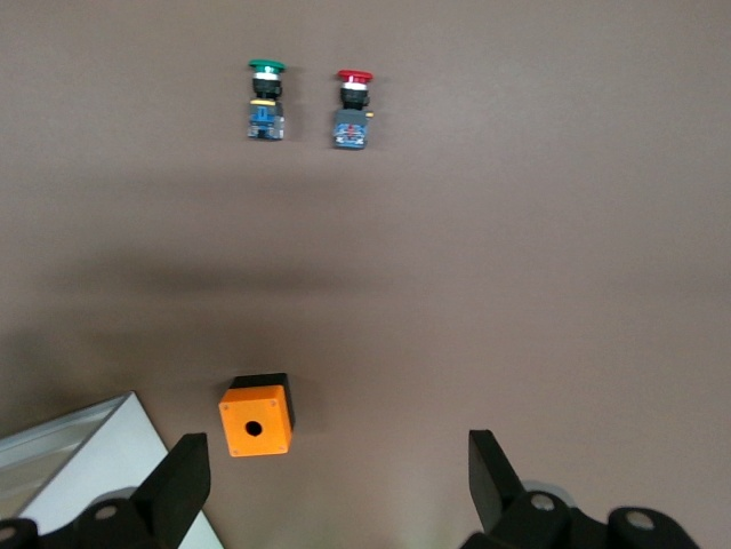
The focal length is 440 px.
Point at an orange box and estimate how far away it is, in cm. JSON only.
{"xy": [257, 420], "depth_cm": 53.1}
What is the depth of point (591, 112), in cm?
48.4
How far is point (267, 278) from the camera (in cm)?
54.6
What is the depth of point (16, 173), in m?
0.512
